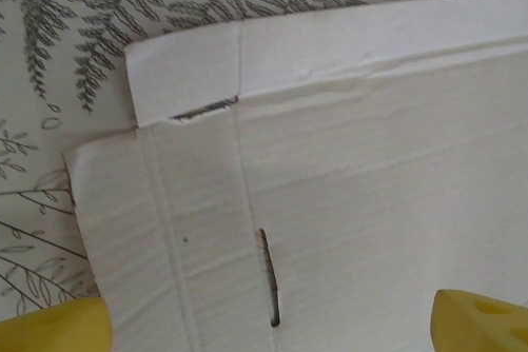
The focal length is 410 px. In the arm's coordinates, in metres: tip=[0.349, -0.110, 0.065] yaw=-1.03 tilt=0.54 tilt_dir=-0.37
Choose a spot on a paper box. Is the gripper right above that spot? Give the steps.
Paper box: pixel (401, 145)
Where the gripper would land: (204, 248)
Error right in the picture ≈ 0.084 m
Error up in the picture ≈ 0.030 m
Picture right, in the arm's axes = (cos(yaw), sin(yaw)) = (cos(-1.03), sin(-1.03)) = (0.515, -0.857)
Picture up, in the arm's axes = (-sin(yaw), cos(yaw)) = (0.857, 0.515)
Move = error right * picture right + error up * picture up = 0.084 * (0.515, -0.857) + 0.030 * (0.857, 0.515) = (0.069, -0.057) m
Goal = tip + move = (0.349, -0.110) + (0.069, -0.057) = (0.418, -0.167) m
Length of the move = sqrt(0.069^2 + (-0.057)^2) = 0.089 m
Lined up (within 0.02 m)? 0.089 >= 0.02, so no
